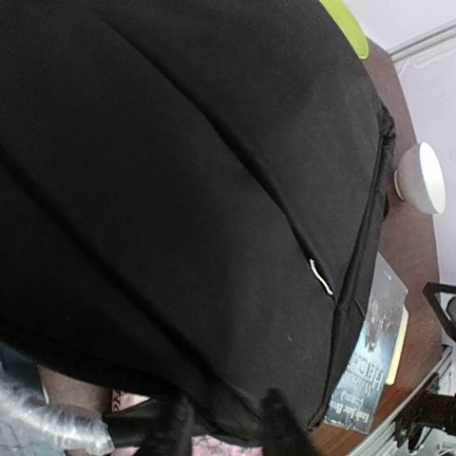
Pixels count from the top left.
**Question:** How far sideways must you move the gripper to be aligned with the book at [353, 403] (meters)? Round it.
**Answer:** right by 0.15 meters

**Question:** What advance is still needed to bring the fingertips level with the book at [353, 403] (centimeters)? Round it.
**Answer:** 15 centimeters

